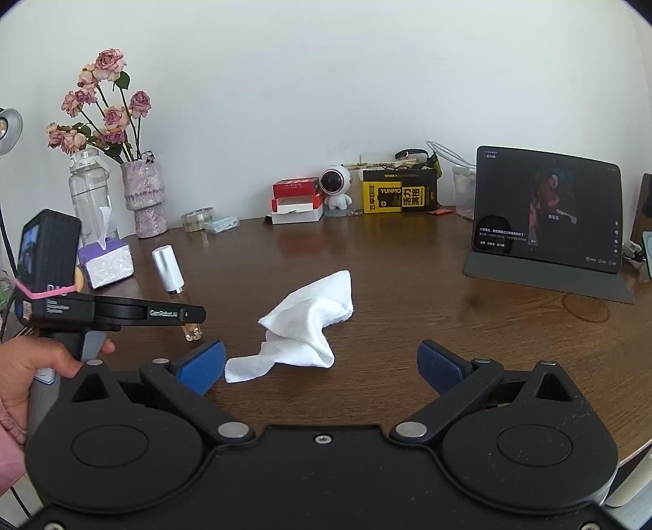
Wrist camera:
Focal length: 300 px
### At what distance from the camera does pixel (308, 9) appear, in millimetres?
606 mm

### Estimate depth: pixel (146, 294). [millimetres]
433 mm

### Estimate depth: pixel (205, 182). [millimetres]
819 mm

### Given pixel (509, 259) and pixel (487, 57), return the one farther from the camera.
Pixel (487, 57)

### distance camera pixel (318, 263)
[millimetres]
487 mm

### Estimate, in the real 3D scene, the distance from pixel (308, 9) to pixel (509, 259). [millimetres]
802 mm

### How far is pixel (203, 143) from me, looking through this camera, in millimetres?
775 mm

